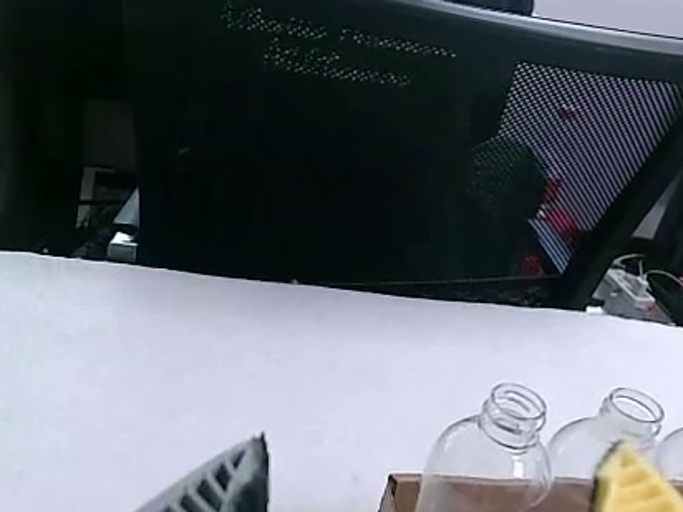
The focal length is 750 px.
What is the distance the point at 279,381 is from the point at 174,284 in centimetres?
11.1

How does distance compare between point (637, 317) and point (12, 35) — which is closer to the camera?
point (12, 35)

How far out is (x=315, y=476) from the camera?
34.5cm

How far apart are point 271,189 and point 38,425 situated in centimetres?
32.5

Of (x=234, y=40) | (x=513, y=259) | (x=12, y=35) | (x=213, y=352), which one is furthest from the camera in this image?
(x=12, y=35)

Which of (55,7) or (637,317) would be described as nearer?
(55,7)

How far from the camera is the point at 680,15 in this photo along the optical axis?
211.3cm

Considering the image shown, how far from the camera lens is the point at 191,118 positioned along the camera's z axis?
0.596m

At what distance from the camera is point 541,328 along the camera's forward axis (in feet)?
1.623

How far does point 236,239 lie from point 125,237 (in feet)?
0.487

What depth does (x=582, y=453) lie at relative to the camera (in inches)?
9.80

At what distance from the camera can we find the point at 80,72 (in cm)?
179.2

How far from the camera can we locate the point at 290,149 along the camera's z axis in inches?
23.55

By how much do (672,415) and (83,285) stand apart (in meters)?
0.357

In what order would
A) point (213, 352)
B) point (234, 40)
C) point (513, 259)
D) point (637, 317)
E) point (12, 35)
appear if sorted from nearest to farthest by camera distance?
1. point (213, 352)
2. point (234, 40)
3. point (513, 259)
4. point (12, 35)
5. point (637, 317)

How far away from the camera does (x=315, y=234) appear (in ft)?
2.142

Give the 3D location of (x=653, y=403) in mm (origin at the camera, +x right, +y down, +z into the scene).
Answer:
(101, 48, 242)

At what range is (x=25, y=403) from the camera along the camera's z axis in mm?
355

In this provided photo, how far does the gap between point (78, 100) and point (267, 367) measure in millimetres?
1628

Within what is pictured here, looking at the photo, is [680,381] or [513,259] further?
[513,259]

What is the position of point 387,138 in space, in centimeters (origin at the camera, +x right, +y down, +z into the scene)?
(3.5, -9.0, 57.8)

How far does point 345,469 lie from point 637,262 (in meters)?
2.249

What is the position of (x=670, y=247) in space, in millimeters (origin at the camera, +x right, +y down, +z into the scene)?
(971, -23, 2238)
